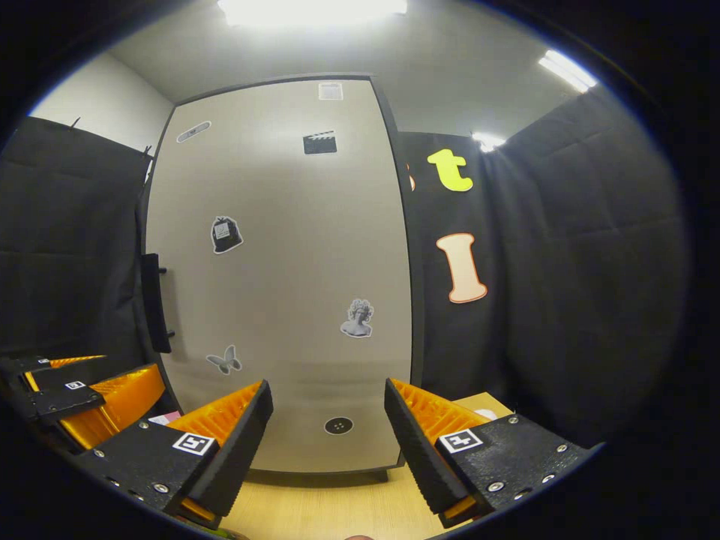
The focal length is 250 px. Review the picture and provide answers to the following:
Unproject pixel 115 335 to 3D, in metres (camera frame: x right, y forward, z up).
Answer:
(-0.811, 0.487, -0.229)

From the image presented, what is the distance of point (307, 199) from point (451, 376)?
3.107 ft

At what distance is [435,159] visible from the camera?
941 mm

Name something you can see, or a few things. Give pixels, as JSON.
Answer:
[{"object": "closed cabinet door", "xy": [288, 285]}, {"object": "wooden table", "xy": [325, 510]}]

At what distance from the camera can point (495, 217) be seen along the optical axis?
2.937 feet

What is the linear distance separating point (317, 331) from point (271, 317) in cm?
4.2

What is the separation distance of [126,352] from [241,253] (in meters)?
0.82

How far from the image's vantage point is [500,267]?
34.53 inches

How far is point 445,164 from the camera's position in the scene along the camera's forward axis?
93.5 cm

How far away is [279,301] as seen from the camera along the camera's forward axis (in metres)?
0.20

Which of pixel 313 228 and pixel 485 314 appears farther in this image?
pixel 485 314

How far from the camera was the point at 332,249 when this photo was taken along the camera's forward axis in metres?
0.21

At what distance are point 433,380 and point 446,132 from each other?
1.23 m

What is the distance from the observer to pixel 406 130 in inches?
38.01

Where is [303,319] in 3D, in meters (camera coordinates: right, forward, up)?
(-0.048, 0.203, -0.048)

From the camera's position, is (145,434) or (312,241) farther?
(312,241)

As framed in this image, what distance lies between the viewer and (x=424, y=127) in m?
0.96

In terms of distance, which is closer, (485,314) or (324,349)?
(324,349)
